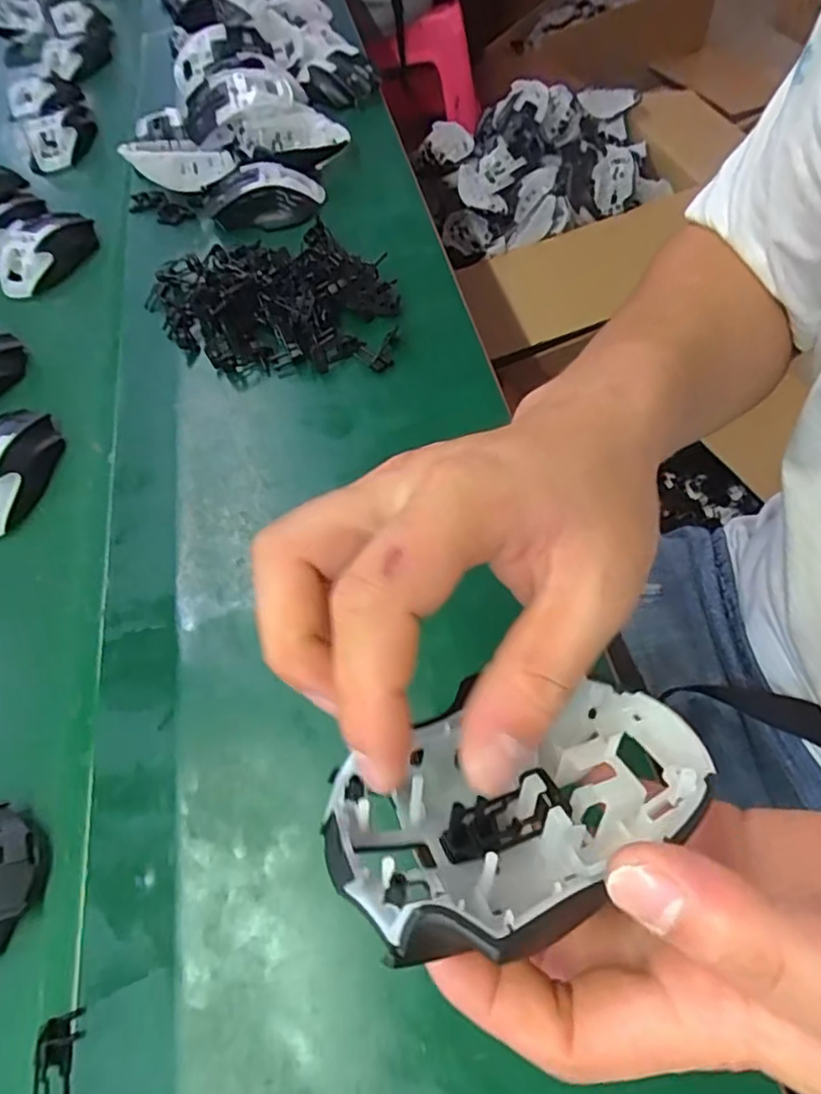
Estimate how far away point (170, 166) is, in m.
0.59
